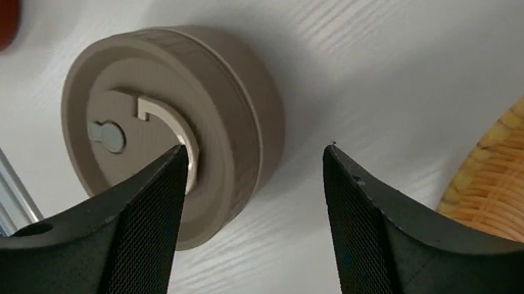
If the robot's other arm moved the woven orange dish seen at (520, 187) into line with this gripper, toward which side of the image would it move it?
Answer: left
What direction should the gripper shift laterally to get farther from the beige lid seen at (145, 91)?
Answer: right
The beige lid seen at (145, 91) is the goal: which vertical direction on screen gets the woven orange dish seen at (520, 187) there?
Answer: up
